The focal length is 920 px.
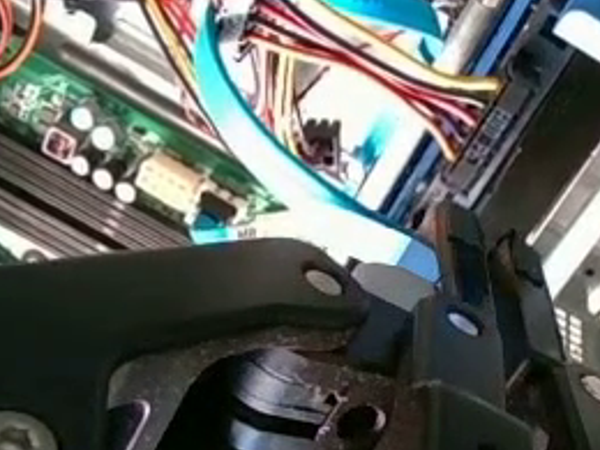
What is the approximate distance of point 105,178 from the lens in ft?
1.129

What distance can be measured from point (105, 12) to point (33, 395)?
28.2 centimetres

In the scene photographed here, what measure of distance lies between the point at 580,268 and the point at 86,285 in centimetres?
27.1

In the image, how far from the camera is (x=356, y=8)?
0.204 meters

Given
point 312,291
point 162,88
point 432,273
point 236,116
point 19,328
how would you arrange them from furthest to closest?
point 162,88 → point 236,116 → point 432,273 → point 312,291 → point 19,328

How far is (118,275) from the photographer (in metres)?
0.101

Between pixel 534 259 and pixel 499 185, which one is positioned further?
pixel 499 185

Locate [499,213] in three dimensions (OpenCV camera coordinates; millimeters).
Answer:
(39, -2, 175)

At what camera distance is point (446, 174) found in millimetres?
170

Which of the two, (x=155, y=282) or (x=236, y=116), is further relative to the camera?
(x=236, y=116)

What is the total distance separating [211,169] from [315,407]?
239 millimetres

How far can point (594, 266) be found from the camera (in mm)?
335

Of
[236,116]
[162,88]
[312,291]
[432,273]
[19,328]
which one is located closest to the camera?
[19,328]

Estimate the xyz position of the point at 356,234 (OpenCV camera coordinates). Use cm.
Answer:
(1.0, 0.2, 15.3)

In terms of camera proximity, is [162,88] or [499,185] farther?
[162,88]

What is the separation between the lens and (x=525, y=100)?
0.163 meters

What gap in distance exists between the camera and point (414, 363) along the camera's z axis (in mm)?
109

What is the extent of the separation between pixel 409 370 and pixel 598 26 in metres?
0.074

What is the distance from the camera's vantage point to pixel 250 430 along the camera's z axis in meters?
0.113

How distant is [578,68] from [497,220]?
33mm

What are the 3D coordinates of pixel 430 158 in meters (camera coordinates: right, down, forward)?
(0.026, -0.013, 0.178)

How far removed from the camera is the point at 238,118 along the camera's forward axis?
162 mm

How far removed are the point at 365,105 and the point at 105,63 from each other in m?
0.097
